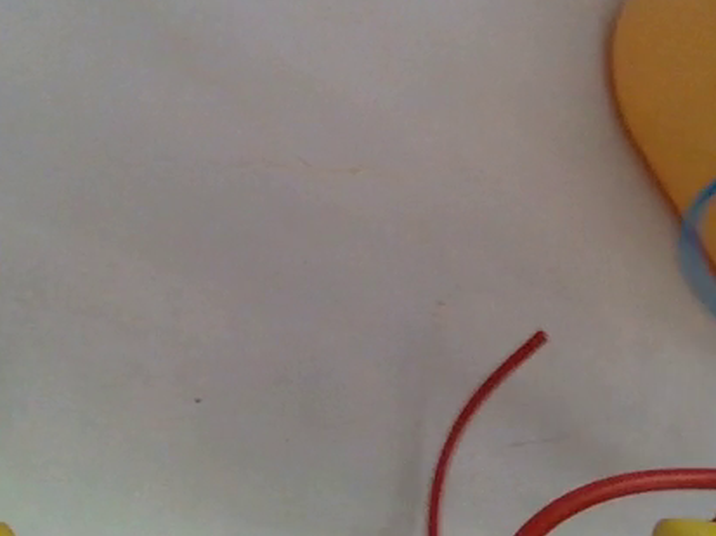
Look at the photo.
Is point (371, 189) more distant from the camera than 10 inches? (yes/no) No
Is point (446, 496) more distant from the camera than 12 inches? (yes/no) No
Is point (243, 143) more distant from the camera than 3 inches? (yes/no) Yes
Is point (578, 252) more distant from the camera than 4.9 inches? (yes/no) Yes
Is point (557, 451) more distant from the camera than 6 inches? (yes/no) Yes
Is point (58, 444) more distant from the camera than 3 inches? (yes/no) Yes
